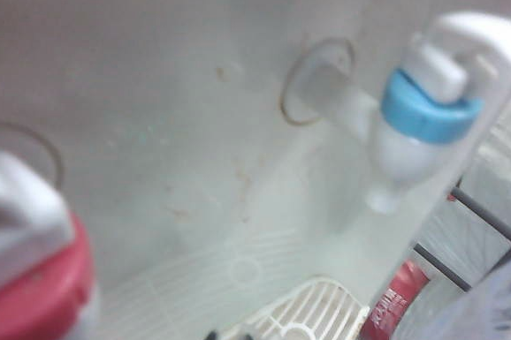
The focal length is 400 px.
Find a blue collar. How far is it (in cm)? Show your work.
Location: (431, 106)
Edges: (382, 93), (467, 128)
Apparent size = sqrt((467 - 382)**2 + (128 - 93)**2) = 92 px
Real size ~ 2.3 cm
Distance from the camera = focal length * real size / apparent size = 400 * 2.3 / 92 = 10.0 cm
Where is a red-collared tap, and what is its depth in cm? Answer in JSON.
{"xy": [30, 296], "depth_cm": 5.5}
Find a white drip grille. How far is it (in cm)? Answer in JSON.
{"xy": [303, 331], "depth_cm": 24.9}
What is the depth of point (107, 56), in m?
0.089
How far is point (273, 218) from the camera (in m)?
0.184
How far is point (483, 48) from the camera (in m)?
0.086
